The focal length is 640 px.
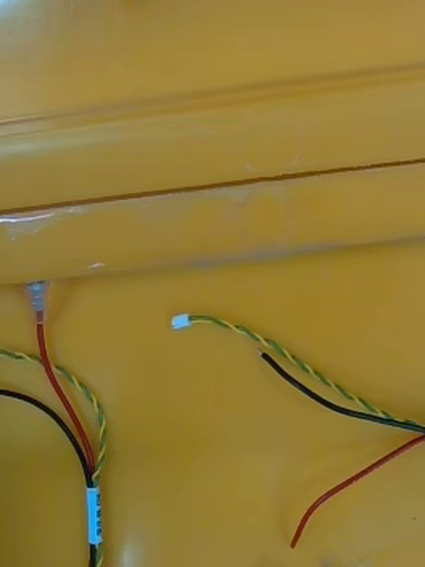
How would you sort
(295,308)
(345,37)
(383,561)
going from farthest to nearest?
(383,561) > (295,308) > (345,37)

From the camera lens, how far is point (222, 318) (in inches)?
8.10

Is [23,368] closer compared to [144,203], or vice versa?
[144,203]

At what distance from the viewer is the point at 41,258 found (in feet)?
0.46

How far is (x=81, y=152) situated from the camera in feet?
0.43

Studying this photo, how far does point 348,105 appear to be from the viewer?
124 millimetres

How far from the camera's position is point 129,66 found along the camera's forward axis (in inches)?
7.43

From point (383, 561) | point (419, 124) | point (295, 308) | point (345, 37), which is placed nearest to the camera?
point (419, 124)

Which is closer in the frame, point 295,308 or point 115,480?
point 295,308

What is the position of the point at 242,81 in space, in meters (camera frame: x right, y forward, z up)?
(0.009, 0.186, 0.058)

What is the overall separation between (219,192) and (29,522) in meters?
0.17

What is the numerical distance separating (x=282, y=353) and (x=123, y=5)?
0.375 ft

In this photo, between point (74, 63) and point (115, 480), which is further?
point (115, 480)

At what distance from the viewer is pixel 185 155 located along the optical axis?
130mm

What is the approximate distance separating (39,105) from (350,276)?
107 millimetres

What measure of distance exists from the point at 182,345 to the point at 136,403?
2.7cm

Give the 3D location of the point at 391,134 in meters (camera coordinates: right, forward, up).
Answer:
(0.035, 0.124, 0.029)

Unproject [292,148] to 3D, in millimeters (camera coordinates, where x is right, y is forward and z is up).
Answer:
(16, 127, 27)

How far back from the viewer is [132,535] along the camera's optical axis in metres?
0.23

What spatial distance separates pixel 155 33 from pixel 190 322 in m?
0.09

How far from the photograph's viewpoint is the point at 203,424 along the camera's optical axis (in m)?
0.22

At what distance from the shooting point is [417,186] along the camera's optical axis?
0.12 m
